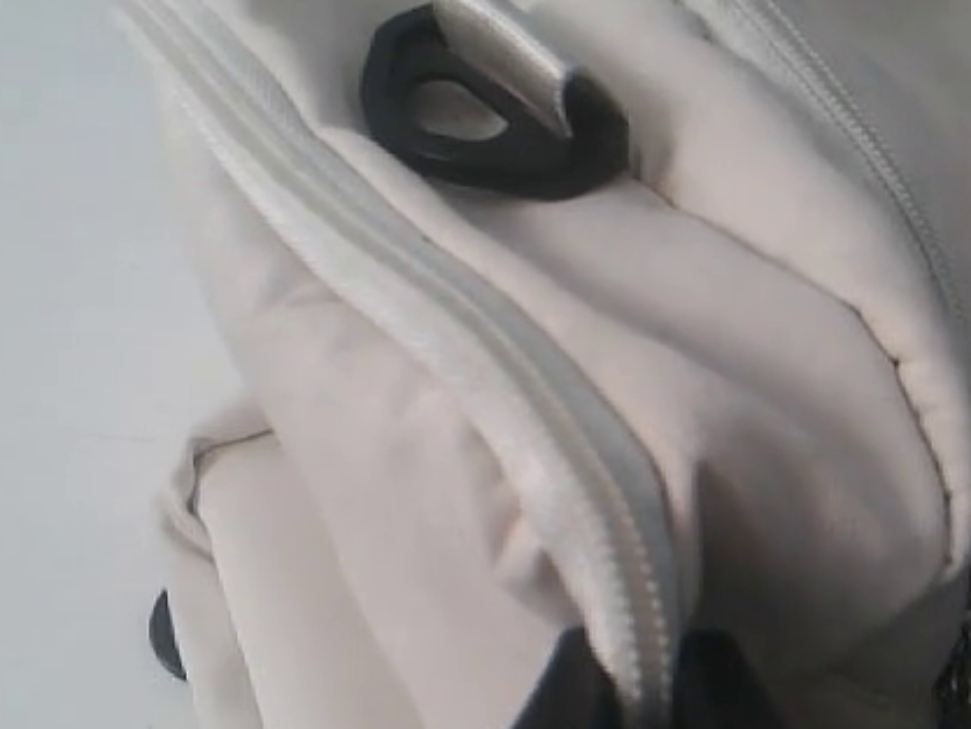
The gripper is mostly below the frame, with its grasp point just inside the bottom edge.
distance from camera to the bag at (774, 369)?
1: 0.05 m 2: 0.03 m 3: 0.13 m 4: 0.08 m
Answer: 3
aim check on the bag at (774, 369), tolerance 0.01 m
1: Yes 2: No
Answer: 2
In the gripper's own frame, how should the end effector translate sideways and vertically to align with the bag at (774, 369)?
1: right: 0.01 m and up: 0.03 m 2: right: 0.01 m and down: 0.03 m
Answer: 1
